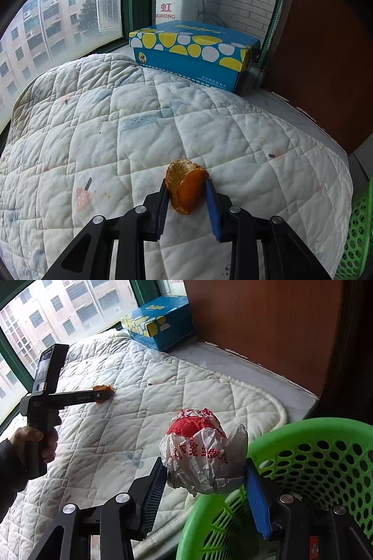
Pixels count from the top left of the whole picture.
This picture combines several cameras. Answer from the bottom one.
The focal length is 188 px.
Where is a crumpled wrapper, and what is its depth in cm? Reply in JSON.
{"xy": [205, 454], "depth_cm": 10.2}
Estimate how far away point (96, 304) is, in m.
0.573
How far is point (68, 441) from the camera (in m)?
0.300
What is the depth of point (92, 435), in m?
0.293
